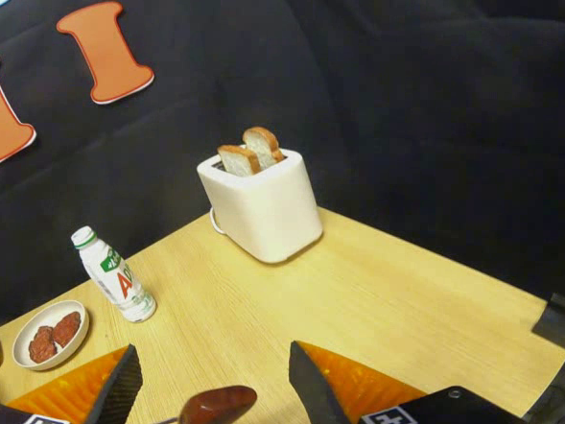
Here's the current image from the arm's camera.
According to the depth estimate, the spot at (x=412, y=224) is 803 mm from the camera.
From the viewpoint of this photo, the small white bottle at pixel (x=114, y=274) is 363 mm away.
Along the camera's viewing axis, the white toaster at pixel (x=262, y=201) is 383 mm out.
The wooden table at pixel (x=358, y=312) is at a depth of 327 mm.
